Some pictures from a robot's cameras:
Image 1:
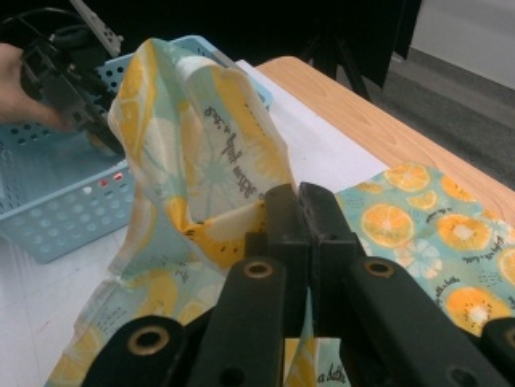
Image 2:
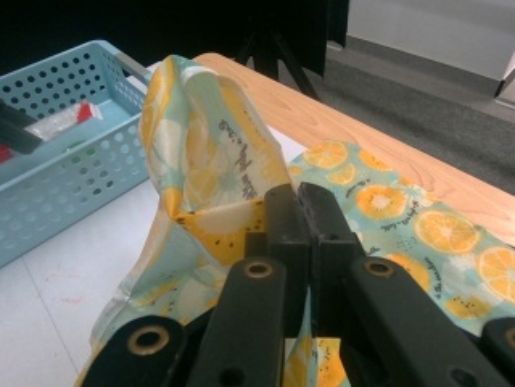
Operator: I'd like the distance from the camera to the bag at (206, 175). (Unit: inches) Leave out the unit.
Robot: 5.0
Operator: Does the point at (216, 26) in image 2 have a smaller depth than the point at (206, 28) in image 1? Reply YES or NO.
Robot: NO
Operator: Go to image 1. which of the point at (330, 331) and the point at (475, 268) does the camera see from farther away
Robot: point at (475, 268)
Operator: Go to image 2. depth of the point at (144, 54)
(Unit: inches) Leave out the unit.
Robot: 45.4
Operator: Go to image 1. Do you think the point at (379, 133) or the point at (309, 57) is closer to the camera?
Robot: point at (379, 133)
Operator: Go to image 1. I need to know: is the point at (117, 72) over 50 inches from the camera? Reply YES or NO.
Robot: NO
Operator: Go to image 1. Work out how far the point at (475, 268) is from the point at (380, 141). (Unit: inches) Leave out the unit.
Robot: 8.3
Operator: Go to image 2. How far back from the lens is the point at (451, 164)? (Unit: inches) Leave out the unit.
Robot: 48.2
